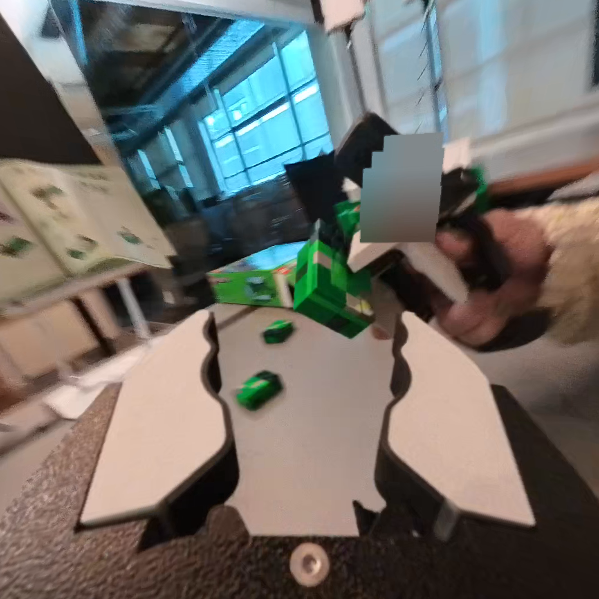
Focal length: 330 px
[request] Find the depth of the spot at pixel (x=584, y=318). Use mm. Tell me briefly.
[reply] 229 millimeters, roughly.
[request] What is the depth value of the spot at pixel (x=179, y=470)? Use mm. Tell me briefly.
[reply] Around 64 millimeters.
[request] what is distance of the spot at pixel (x=42, y=268) to the camera
Use mm. Answer in a sentence.
[reply] The camera is 455 millimeters from the spot at pixel (x=42, y=268).
